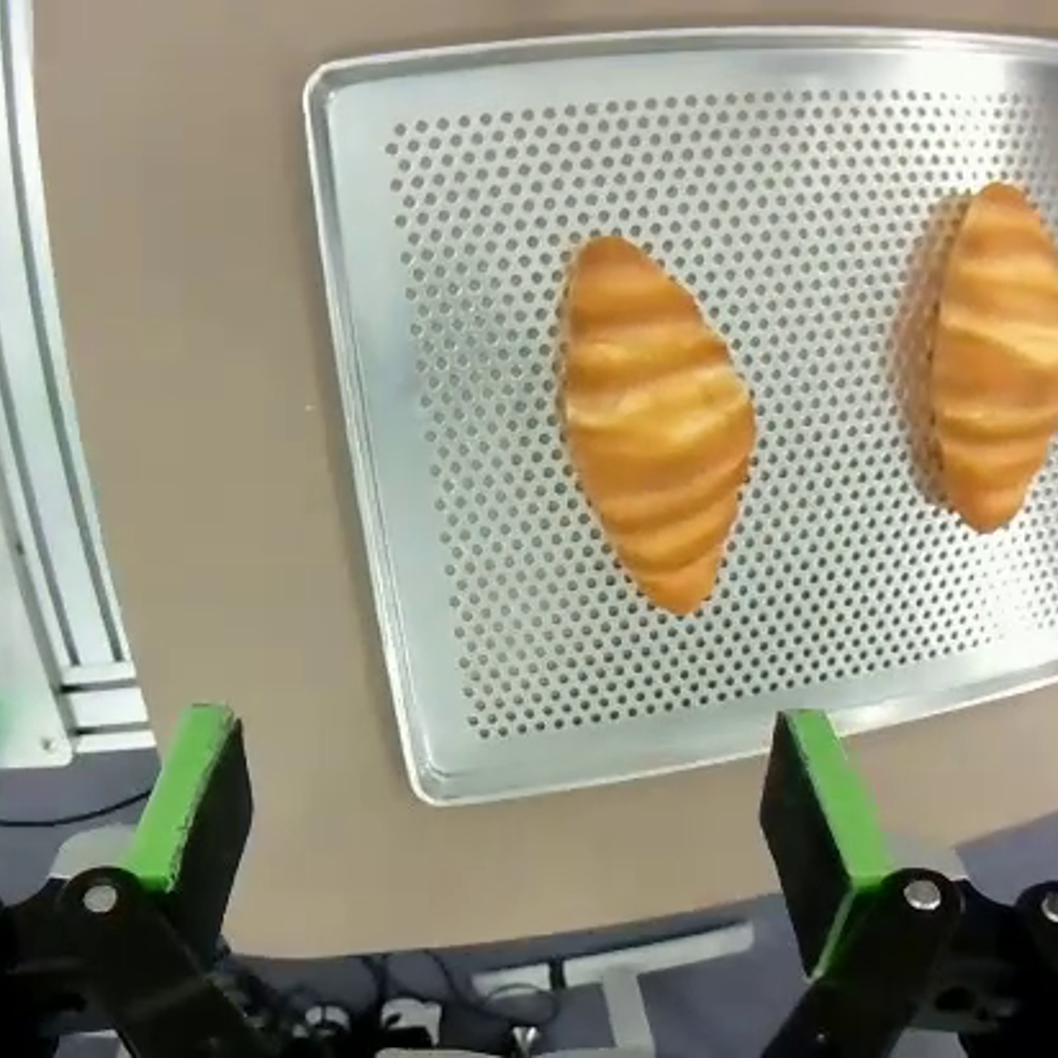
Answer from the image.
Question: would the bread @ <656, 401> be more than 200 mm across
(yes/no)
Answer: No

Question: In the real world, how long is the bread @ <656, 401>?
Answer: Around 128 mm, longest side.

